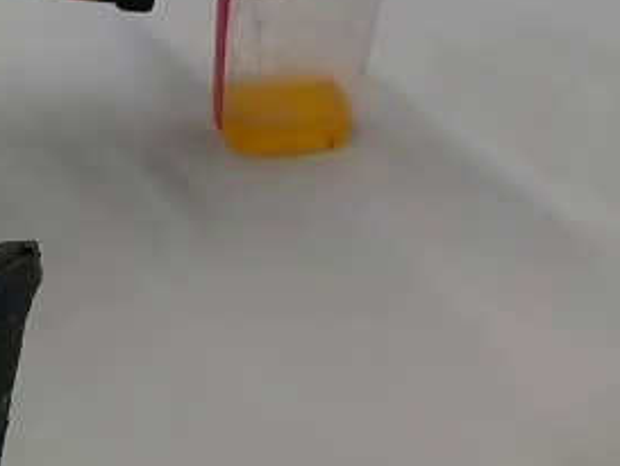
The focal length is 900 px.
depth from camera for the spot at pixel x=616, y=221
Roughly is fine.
36 centimetres.
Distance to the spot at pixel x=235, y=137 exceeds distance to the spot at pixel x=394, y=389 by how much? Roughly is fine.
9 centimetres.
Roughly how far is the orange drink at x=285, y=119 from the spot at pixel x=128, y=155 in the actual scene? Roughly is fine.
Approximately 7 centimetres.
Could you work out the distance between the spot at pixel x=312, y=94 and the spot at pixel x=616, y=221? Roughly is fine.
The distance is about 13 centimetres.
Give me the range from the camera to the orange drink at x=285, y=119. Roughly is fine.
Depth: 37 centimetres.
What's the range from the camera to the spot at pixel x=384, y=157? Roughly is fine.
Estimated at 37 centimetres.
